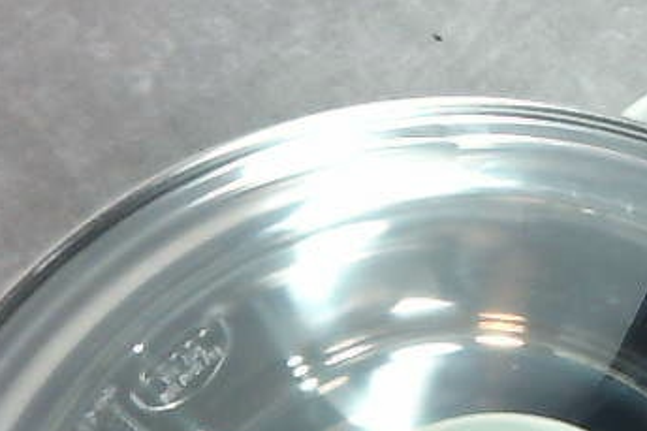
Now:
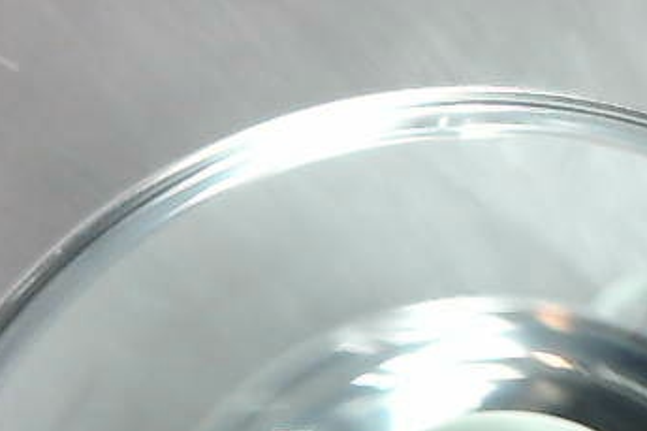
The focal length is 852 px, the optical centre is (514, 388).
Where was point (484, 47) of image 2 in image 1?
out of view
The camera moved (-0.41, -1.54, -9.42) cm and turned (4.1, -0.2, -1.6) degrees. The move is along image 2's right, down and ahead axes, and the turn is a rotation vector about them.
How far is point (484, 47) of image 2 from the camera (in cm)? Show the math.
Match in image 1: out of view, so can't triangulate
Depth ≈ 51.7 cm
